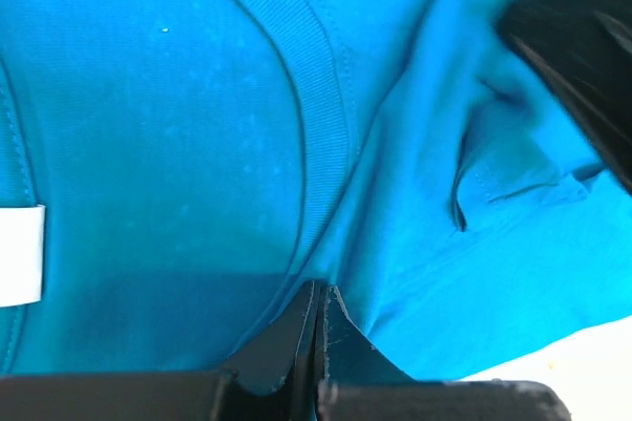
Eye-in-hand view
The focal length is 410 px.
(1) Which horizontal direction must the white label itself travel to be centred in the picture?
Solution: right
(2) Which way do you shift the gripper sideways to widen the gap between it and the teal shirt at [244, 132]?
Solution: right
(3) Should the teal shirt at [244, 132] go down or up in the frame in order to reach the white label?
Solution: down
